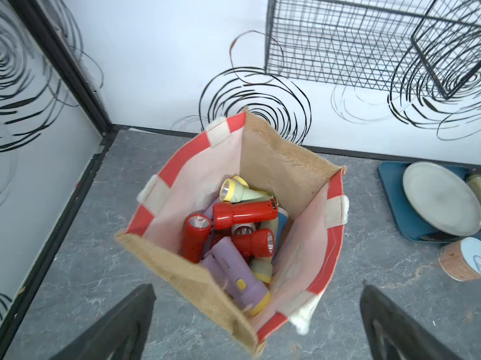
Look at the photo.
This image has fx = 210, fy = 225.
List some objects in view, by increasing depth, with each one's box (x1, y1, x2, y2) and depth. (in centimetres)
- purple flashlight: [211, 237, 271, 316], 34.4 cm
- open fabric storage bag: [116, 112, 348, 354], 35.8 cm
- red flashlight: [181, 213, 211, 263], 36.6 cm
- red flashlight: [231, 229, 274, 258], 37.4 cm
- red flashlight: [213, 198, 278, 230], 38.3 cm
- pale green flashlight: [220, 179, 270, 203], 40.3 cm

